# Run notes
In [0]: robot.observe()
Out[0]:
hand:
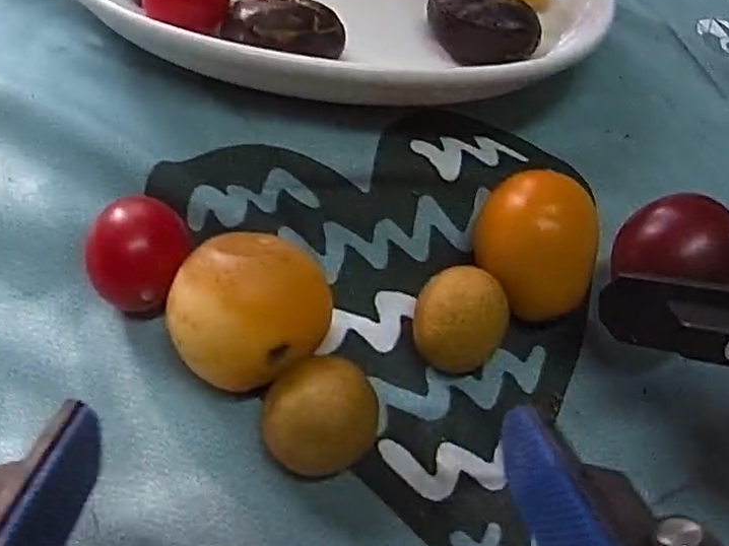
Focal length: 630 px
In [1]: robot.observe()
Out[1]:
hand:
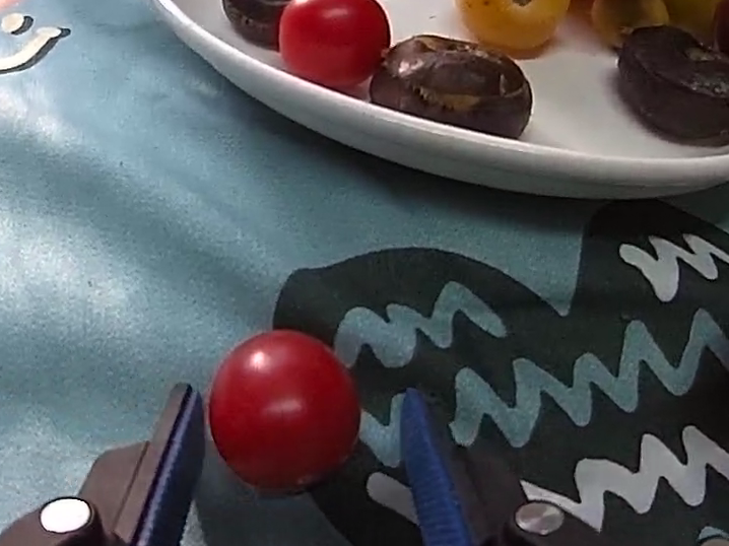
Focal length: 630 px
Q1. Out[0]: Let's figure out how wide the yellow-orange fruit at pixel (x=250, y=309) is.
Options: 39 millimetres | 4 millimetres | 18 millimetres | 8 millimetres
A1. 39 millimetres

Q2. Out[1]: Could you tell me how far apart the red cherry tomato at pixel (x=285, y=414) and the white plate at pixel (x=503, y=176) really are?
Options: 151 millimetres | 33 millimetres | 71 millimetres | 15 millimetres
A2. 71 millimetres

